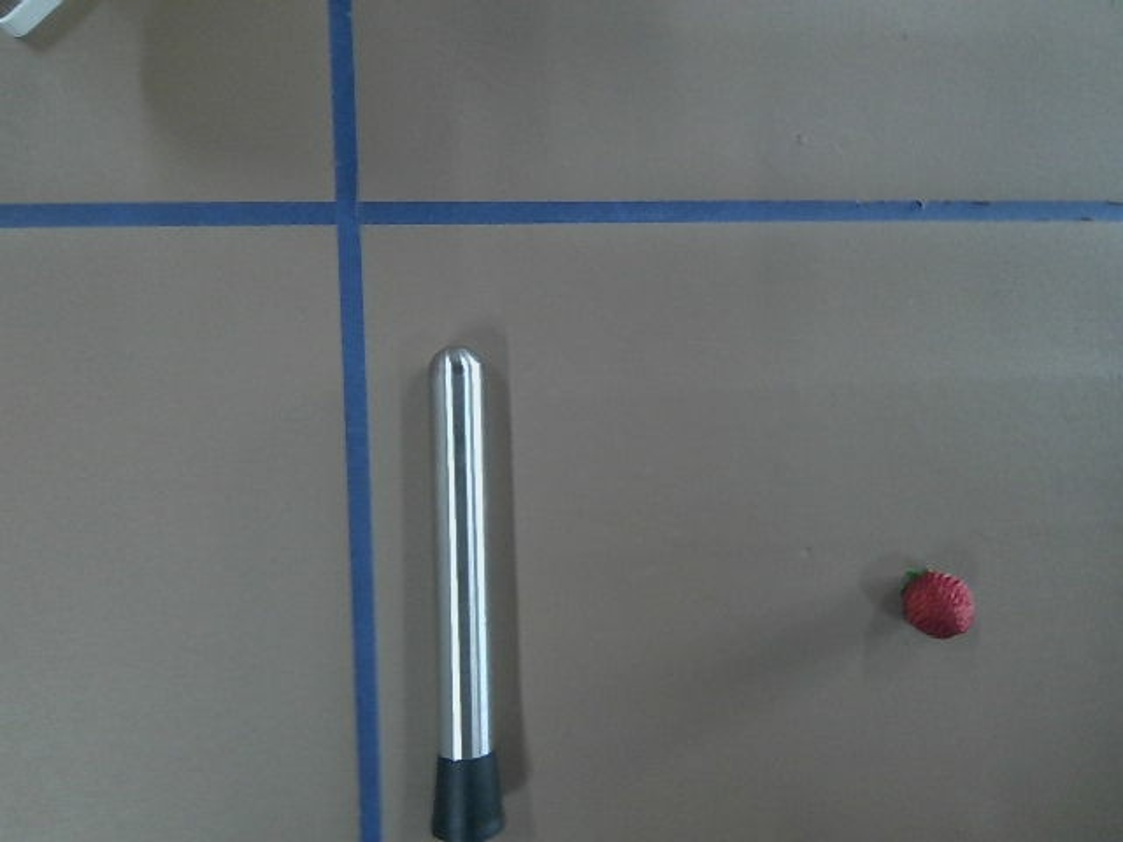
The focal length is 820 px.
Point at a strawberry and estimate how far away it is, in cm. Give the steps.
Pixel: (937, 600)
Opposite edges: (928, 634), (948, 574)
Apparent size = √((948 − 928)² + (634 − 574)²) = 63 px
Actual size ≈ 2.9 cm
Depth = focal length × actual size ÷ apparent size = 820 × 2.9 ÷ 63 = 37.7 cm
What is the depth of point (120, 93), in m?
0.33
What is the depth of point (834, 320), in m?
0.38
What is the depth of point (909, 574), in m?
0.39
